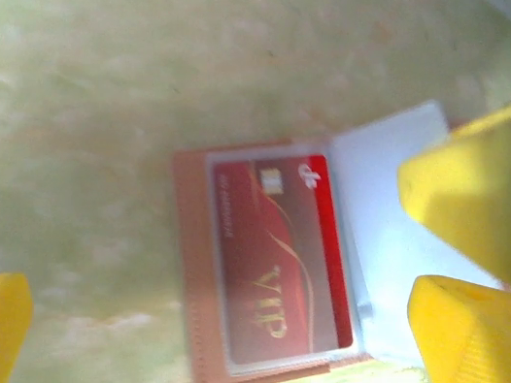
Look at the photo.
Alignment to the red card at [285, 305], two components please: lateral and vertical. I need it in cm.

Right by 2.9 cm, then down by 7.1 cm

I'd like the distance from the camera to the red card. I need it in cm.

Roughly 17.0 cm

